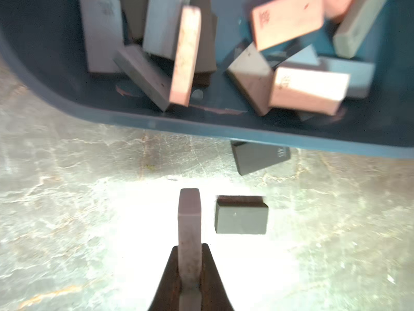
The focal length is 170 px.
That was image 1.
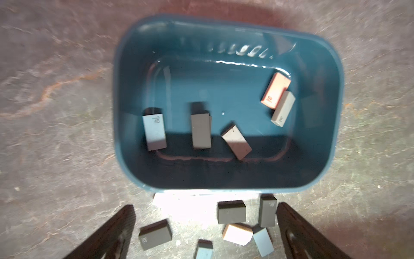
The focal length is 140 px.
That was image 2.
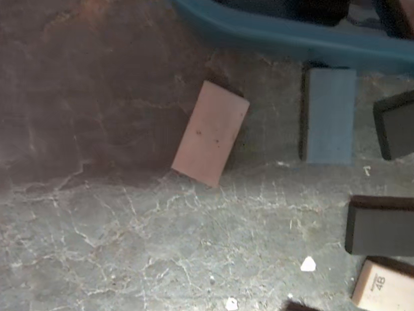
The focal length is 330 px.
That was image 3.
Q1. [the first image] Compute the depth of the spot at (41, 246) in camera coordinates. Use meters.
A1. 0.14 meters

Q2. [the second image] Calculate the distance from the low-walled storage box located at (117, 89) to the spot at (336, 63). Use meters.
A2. 0.23 meters

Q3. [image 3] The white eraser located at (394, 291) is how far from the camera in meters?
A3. 0.17 meters

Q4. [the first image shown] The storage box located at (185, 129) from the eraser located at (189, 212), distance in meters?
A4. 0.03 meters

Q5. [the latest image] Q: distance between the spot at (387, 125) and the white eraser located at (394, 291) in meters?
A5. 0.09 meters

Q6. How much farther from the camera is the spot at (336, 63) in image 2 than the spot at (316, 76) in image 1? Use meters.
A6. 0.04 meters

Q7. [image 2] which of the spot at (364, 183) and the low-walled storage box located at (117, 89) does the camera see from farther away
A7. the spot at (364, 183)

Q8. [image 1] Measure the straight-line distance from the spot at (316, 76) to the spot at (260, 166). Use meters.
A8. 0.07 meters

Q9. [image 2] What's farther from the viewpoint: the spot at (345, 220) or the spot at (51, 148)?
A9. the spot at (345, 220)

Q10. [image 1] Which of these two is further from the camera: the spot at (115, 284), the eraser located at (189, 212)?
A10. the spot at (115, 284)

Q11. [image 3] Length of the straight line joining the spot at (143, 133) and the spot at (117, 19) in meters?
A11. 0.05 meters

